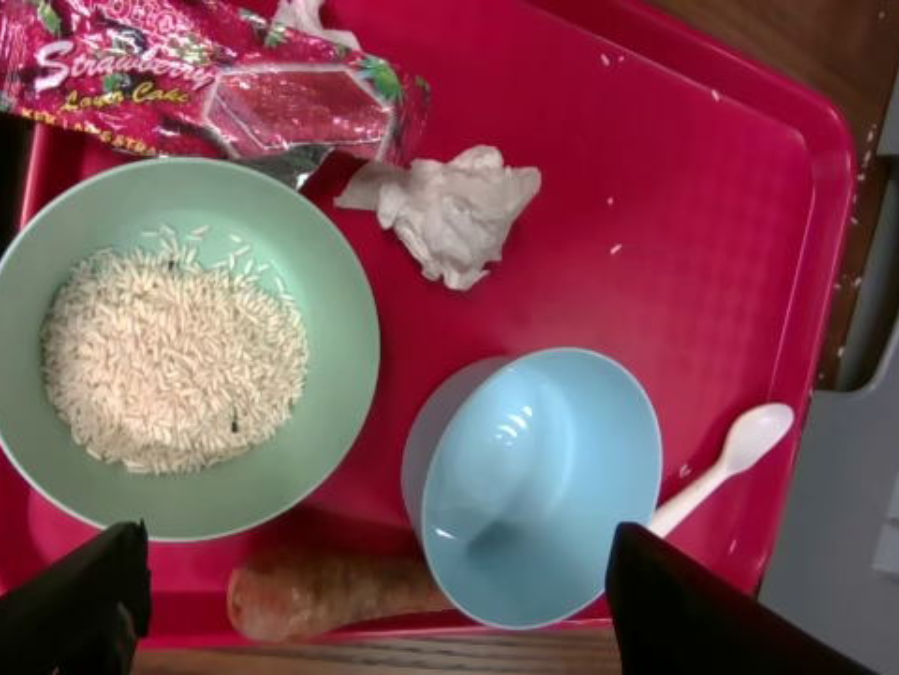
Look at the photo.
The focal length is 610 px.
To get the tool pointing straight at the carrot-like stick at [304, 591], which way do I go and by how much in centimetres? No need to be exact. To face the carrot-like stick at [304, 591] head-on, the hand should translate 3 centimeters left and 11 centimeters down.
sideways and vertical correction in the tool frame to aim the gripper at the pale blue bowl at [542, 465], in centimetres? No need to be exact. Aligning the claw with the pale blue bowl at [542, 465] in the end effector's frame takes 8 centimeters right and 11 centimeters down.
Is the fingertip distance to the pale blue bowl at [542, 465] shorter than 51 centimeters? yes
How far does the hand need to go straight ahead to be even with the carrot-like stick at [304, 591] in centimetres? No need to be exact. Along the gripper's pointing direction, the carrot-like stick at [304, 591] lies ahead of the fingertips by 9 centimeters.
